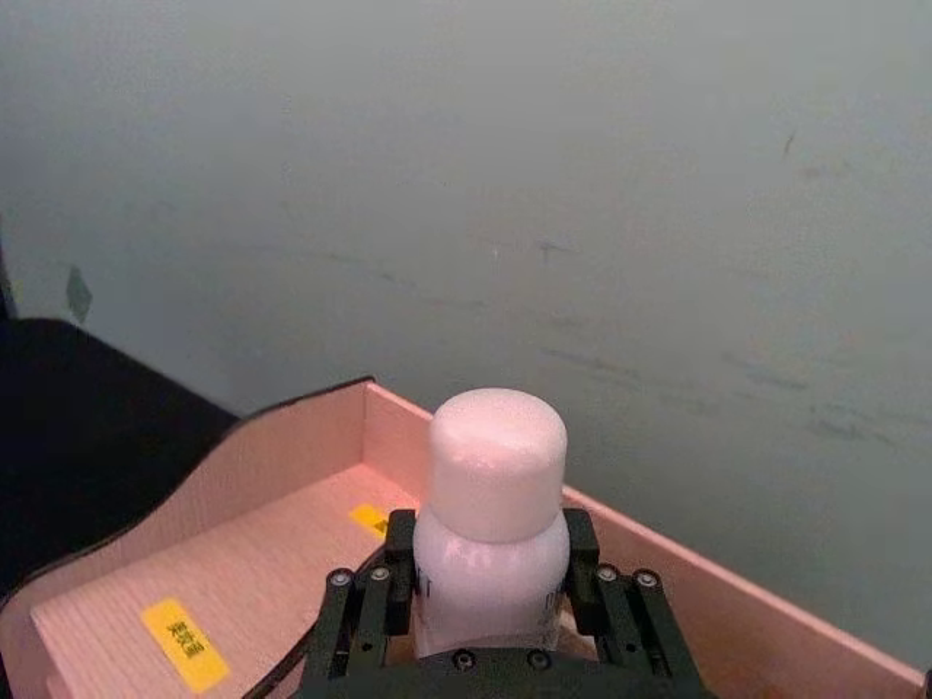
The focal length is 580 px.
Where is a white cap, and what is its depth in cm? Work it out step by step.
Location: (497, 437)
Edges: (495, 542), (499, 389)
Apparent size = √((499 - 495)² + (542 - 389)²) = 153 px
Actual size ≈ 3.6 cm
Distance = focal length × actual size / apparent size = 580 × 3.6 / 153 = 13.6 cm
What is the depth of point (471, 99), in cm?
32.5
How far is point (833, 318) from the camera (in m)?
0.25
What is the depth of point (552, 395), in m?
0.35
